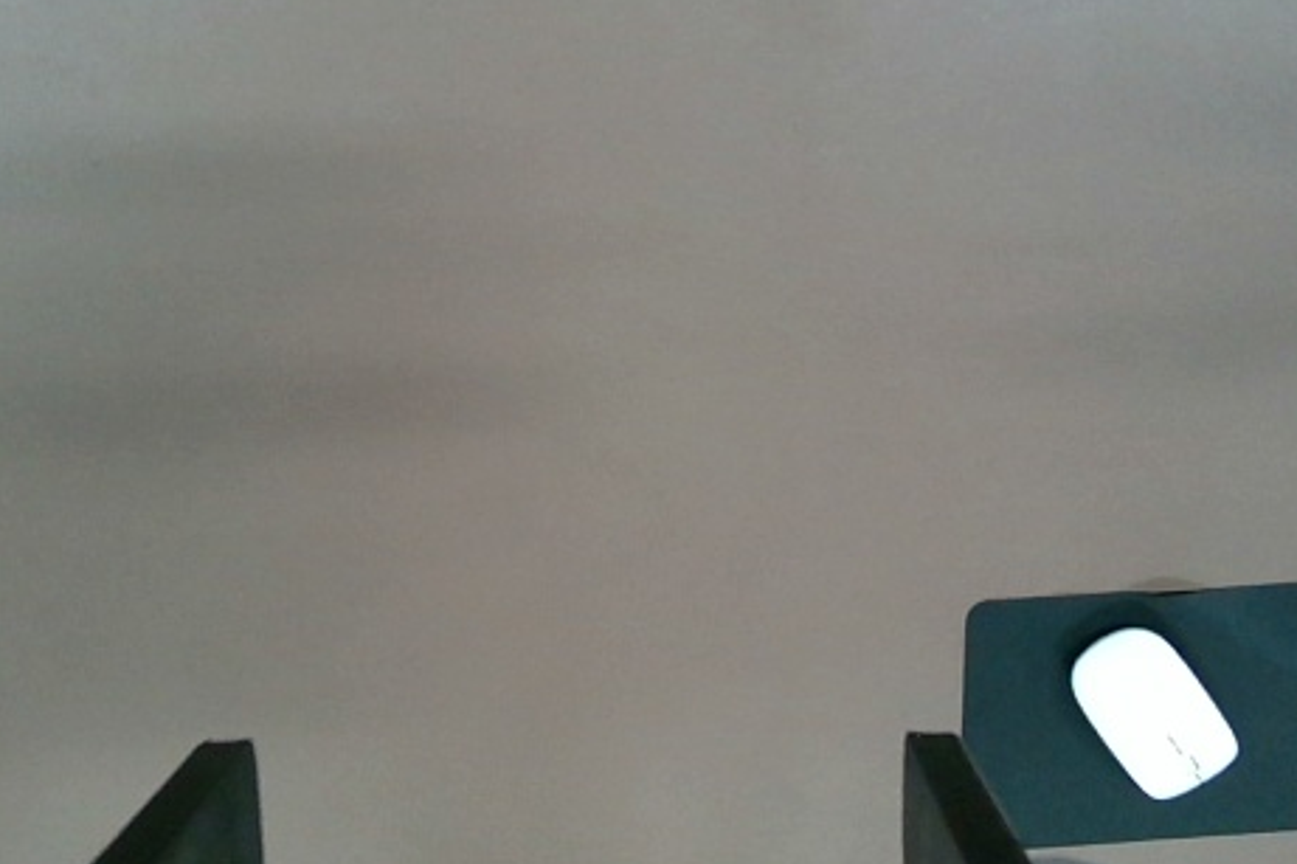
**Does the width of the white mouse exceed 8 cm?
1: Yes 2: No**
2

